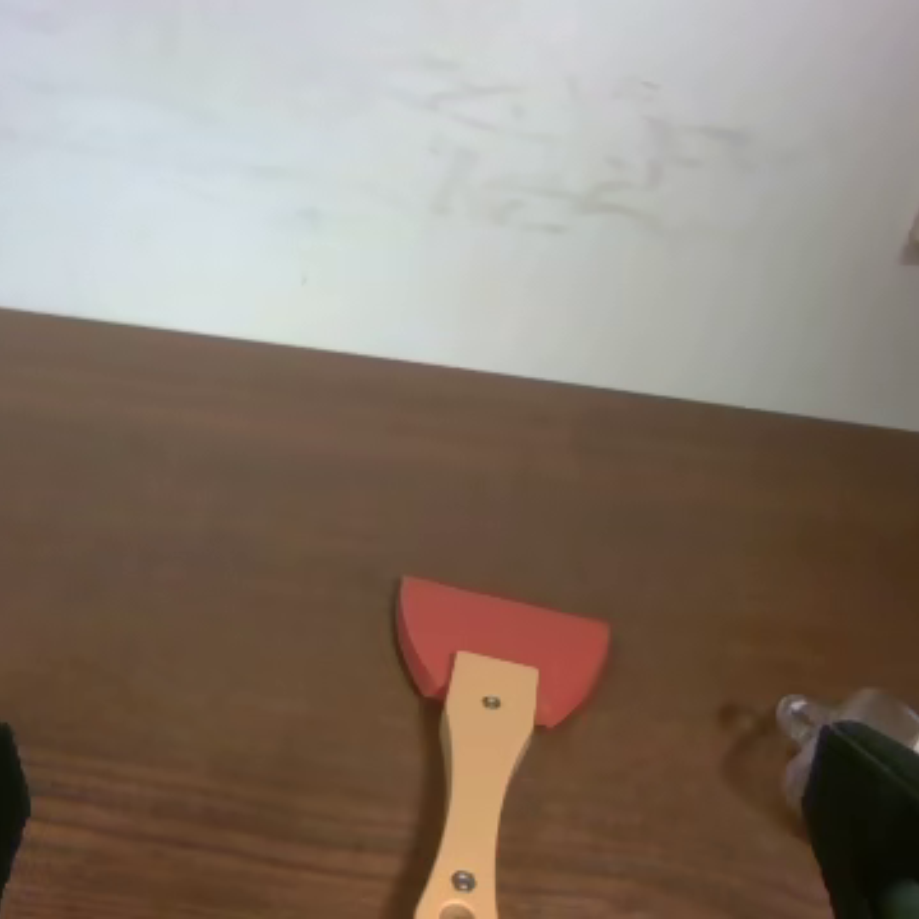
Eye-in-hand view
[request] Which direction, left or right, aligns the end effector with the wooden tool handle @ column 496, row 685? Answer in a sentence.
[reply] The wooden tool handle @ column 496, row 685 lies to the gripper's right.
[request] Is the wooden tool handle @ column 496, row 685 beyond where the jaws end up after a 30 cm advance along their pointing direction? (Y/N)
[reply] N
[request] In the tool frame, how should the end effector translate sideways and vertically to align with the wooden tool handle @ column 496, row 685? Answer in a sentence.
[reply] In the gripper's frame, pointing the fingers straight at the wooden tool handle @ column 496, row 685 calls for a shift of 3.2 cm right and 14.5 cm down.
